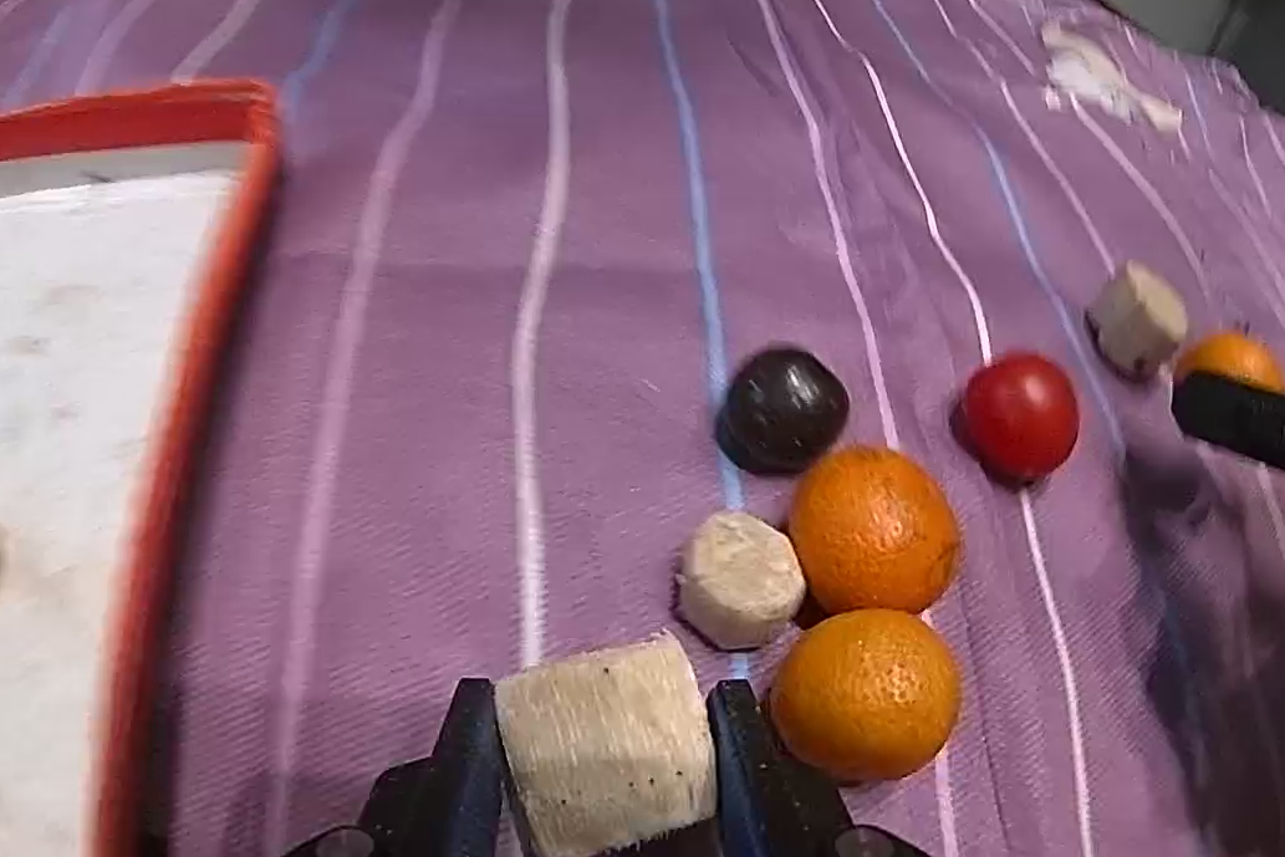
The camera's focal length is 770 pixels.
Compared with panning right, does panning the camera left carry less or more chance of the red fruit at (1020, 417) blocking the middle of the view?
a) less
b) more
a)
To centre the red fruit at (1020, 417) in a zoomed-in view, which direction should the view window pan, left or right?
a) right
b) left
a)
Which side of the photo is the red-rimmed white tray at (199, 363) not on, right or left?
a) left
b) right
b)
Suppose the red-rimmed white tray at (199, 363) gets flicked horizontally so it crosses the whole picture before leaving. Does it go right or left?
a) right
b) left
a)
